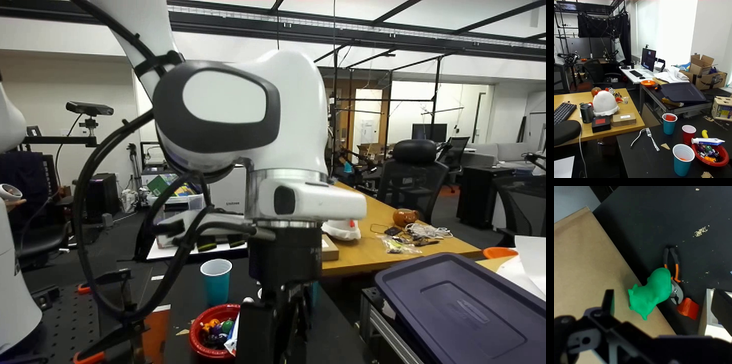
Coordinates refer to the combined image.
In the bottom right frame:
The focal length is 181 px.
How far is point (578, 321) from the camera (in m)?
0.115
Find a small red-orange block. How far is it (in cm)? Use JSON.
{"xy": [688, 308], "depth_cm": 48.2}
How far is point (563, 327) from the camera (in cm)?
10.1
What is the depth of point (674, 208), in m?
0.408
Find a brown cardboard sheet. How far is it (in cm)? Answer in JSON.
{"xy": [567, 260], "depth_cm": 38.9}
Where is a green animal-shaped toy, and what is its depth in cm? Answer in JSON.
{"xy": [652, 293], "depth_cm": 42.6}
